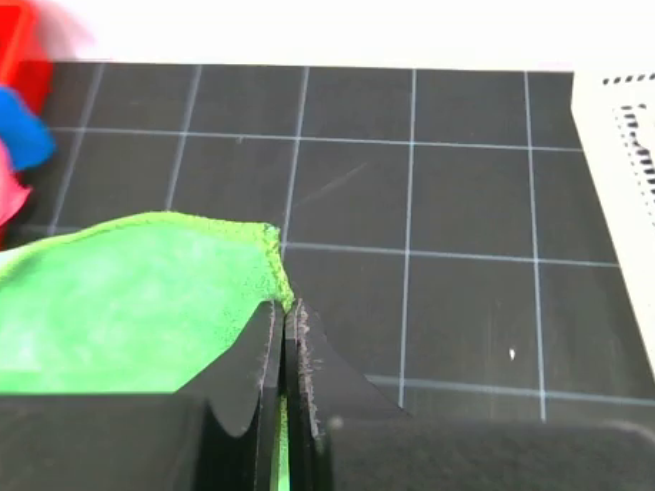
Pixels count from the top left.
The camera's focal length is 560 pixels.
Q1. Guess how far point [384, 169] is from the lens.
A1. 506 millimeters

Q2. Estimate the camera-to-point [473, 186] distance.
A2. 497 millimeters

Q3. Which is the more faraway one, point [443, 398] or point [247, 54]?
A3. point [247, 54]

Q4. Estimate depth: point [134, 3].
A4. 511 millimeters

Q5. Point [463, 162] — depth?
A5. 507 millimeters

